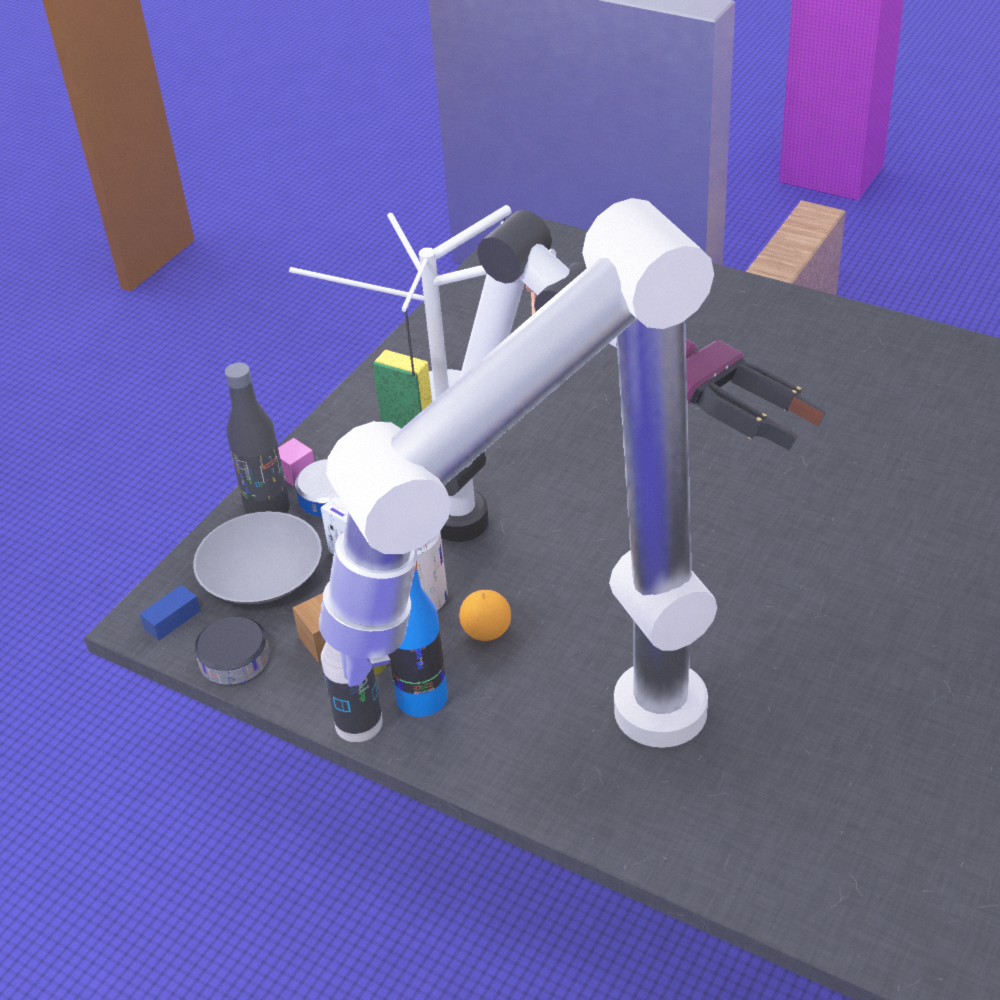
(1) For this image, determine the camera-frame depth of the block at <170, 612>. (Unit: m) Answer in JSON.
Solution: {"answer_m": 1.87}
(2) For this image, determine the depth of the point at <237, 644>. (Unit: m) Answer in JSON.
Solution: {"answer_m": 1.81}
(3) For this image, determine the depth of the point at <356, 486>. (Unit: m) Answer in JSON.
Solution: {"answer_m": 1.29}
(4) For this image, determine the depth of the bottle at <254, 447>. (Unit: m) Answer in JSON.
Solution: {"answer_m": 1.93}
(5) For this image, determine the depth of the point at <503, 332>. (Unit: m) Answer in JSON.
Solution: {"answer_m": 1.70}
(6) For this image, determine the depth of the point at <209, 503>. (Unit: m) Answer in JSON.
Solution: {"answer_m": 3.08}
